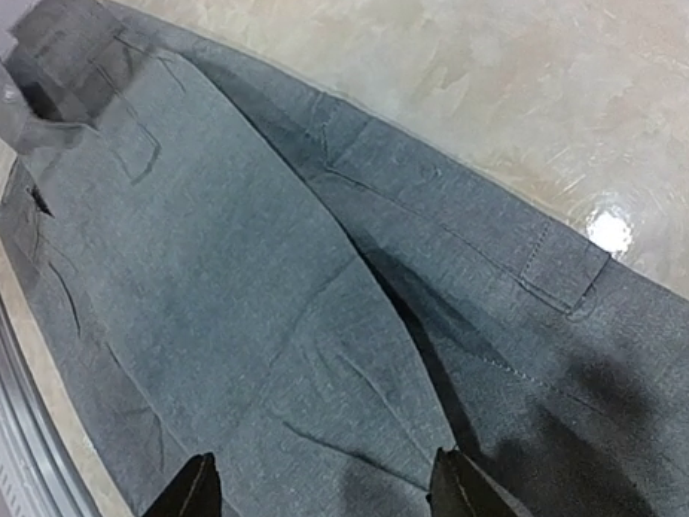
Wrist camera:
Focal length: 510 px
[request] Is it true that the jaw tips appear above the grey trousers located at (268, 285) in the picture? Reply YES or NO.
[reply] NO
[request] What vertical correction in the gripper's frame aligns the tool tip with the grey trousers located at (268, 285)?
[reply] 3.6 cm down
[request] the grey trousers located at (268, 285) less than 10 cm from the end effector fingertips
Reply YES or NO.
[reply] NO
